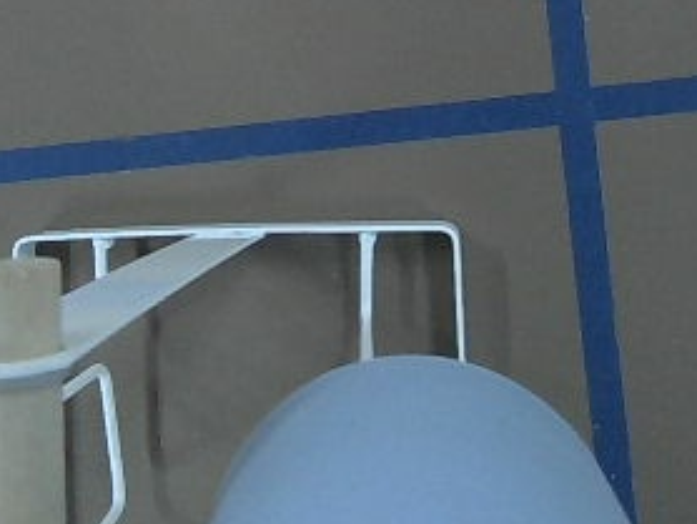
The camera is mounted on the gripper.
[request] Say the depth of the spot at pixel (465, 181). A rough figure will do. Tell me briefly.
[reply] Around 13 inches.
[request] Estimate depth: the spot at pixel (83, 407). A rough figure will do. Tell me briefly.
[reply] The camera is 14 inches from the spot at pixel (83, 407).
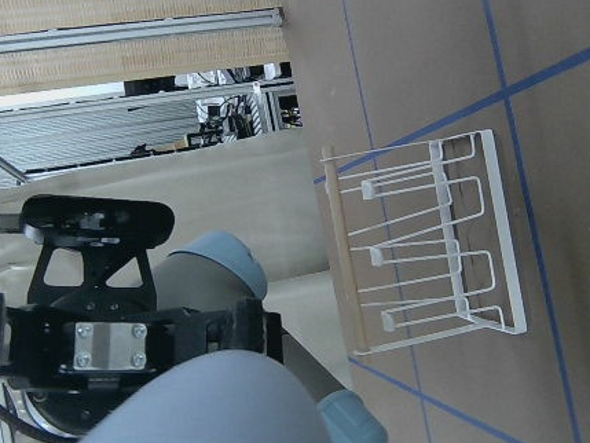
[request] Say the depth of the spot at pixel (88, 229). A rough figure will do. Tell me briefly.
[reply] Around 14 inches.
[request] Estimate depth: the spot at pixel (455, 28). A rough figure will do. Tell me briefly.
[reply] The camera is 28 inches from the spot at pixel (455, 28).
